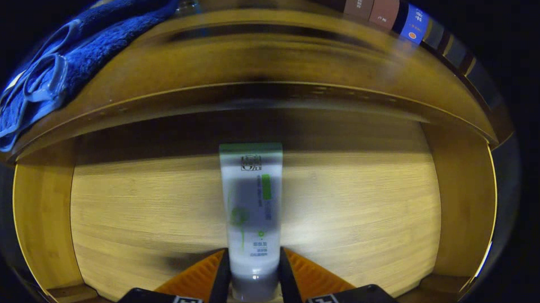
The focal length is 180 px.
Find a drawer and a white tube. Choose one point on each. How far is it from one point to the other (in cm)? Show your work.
Drawer: at (125, 217), depth ≈ 12.2 cm
White tube: at (251, 210), depth ≈ 10.3 cm
Difference in the image plane ≈ 10.5 cm
Depth difference = 12.2 - 10.3 = 1.9 cm
Total distance = √(difference in the image plane² + depth difference²) = √(10.5² + 1.9²) = 10.7 cm
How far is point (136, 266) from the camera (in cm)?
11.9
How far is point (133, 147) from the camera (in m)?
0.126
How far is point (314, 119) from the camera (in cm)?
12.7
